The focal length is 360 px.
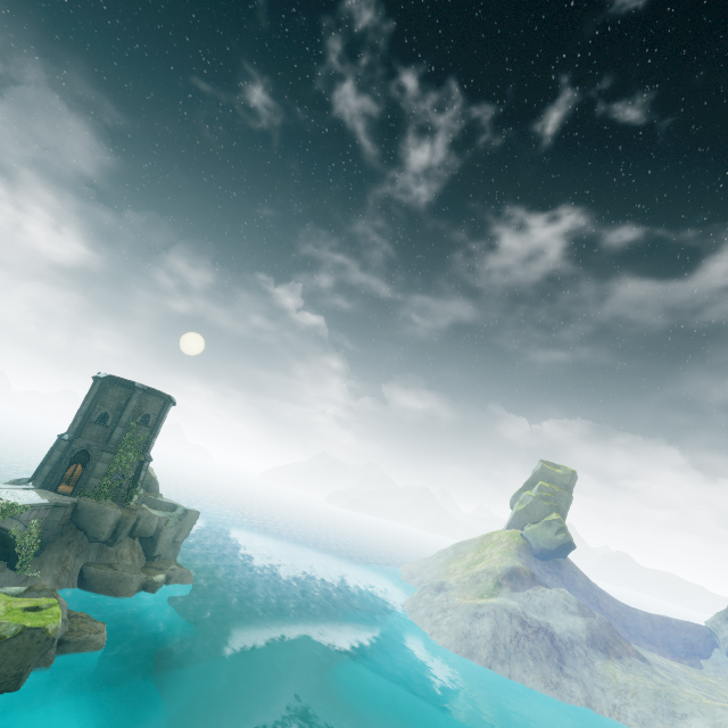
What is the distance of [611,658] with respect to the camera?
3472cm

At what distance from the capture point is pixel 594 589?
180 feet

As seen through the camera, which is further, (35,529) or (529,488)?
(529,488)

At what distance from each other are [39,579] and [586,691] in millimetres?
42809

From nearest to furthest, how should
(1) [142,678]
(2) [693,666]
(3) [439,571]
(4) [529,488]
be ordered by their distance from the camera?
(1) [142,678]
(2) [693,666]
(3) [439,571]
(4) [529,488]

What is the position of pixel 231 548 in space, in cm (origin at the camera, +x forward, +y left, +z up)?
(7662, 2790, -3891)

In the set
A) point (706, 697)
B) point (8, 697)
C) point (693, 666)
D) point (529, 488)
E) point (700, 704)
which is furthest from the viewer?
point (529, 488)

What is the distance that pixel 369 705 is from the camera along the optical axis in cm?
2850

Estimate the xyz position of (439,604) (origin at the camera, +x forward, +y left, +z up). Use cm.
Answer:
(3997, -831, -2642)

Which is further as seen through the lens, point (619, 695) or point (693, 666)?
point (693, 666)

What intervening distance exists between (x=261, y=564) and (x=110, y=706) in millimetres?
53771

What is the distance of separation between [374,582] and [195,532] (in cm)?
4257

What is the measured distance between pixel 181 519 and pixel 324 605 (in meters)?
31.9

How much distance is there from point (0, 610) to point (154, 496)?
74.4 feet

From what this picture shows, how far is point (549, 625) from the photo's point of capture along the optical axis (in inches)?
1437

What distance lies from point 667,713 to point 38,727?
41303 mm

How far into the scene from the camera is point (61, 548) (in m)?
25.7

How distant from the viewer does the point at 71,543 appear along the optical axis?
26.3m

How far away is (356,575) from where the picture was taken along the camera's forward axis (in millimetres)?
68500

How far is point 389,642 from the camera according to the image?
37875 mm

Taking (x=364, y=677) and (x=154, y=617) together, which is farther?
(x=364, y=677)

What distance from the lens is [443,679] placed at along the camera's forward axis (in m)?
30.8

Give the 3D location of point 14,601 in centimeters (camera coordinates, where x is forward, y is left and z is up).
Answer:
(1539, 1479, -1003)
